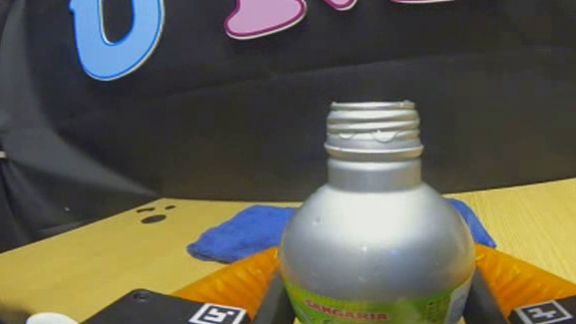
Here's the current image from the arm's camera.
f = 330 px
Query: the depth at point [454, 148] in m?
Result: about 0.376 meters
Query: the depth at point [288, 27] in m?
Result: about 0.373 meters
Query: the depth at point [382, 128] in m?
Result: about 0.084 meters
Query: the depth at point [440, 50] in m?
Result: about 0.318 meters
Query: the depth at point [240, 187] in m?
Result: about 0.550 meters
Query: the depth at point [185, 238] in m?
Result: about 0.466 meters
